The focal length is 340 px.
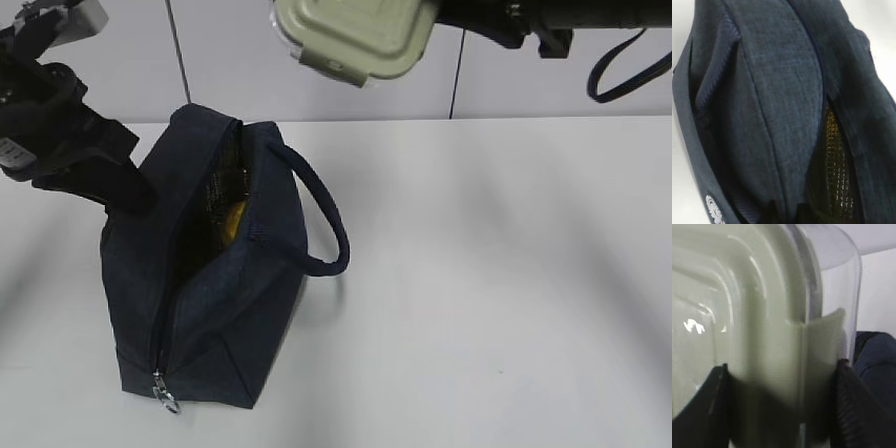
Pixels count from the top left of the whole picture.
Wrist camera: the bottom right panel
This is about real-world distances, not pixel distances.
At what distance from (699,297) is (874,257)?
0.590 m

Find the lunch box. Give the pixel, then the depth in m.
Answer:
(735, 298), 0.096 m

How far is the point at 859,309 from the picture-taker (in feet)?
2.037

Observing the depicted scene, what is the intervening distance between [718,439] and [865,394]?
0.134 ft

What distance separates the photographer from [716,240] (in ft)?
0.335

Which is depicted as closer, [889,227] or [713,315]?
[713,315]

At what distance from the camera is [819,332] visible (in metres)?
0.095

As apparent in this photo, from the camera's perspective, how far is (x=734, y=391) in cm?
10.3

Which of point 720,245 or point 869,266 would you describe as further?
point 869,266

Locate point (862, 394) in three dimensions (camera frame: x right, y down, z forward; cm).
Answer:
(2.1, 1.6, 9.4)

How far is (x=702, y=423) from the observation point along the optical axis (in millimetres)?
82

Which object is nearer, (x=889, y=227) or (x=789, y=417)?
(x=789, y=417)

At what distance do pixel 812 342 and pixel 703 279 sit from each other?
0.042 meters

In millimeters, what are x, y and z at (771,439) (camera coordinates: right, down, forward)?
(-4, 30, 104)

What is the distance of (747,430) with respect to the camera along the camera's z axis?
0.107 metres

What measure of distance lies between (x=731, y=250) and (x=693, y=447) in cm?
5.3

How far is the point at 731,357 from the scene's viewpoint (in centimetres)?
10.4

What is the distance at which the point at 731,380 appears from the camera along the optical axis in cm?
10.5
